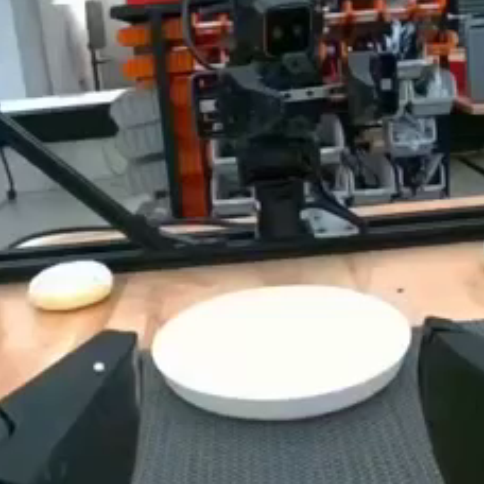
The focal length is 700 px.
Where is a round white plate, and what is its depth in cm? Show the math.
Position in the image: (277, 353)
Endpoints: (153, 353), (404, 353)
Size in the image = 404 - 153 = 251 px
True size ~ 18.1 cm
Distance from the camera = focal length * true size / size in the image = 700 * 18.1 / 251 = 50.5 cm
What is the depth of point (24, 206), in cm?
346.3
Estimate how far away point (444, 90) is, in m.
2.36
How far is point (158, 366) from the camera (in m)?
0.50
